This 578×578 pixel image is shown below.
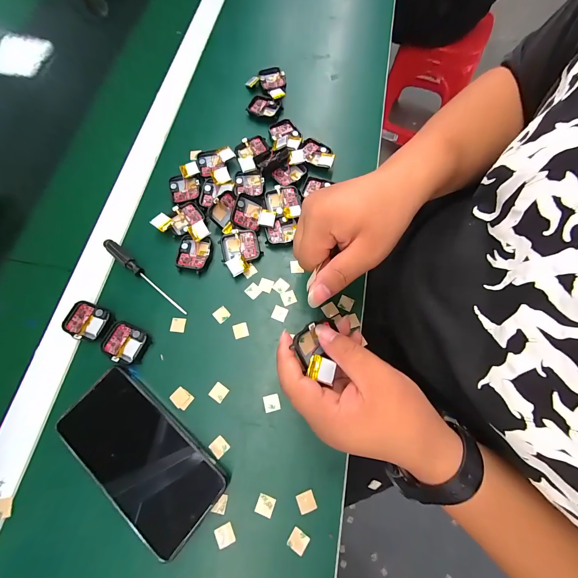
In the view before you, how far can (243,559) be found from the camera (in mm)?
237

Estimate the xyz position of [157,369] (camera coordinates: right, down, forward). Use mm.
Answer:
(-137, 84, 288)

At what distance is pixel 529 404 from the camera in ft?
0.627

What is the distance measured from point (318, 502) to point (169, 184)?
15.23 inches

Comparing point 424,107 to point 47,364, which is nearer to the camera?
point 47,364

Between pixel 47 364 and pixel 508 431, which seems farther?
pixel 47 364

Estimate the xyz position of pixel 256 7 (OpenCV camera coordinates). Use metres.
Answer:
(-0.057, -0.497, 0.489)

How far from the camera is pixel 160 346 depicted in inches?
11.68

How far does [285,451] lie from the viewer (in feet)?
0.873

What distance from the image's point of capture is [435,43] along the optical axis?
0.901 m

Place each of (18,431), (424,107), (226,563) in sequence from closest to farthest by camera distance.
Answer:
(226,563)
(18,431)
(424,107)

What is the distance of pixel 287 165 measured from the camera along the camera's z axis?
36.3cm

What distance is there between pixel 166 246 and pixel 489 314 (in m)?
0.341

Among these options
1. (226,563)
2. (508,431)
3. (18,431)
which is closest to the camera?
(508,431)

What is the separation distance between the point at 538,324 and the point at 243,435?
0.259 meters

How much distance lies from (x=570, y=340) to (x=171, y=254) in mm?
359

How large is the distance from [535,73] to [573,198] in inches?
6.63

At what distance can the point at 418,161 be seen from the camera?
23.9 cm

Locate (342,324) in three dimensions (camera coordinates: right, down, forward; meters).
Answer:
(0.051, 0.033, 0.263)

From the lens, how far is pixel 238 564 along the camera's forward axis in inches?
9.25

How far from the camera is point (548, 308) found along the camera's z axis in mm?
186

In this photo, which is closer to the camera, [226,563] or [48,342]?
[226,563]

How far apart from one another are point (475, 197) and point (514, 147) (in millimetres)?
47
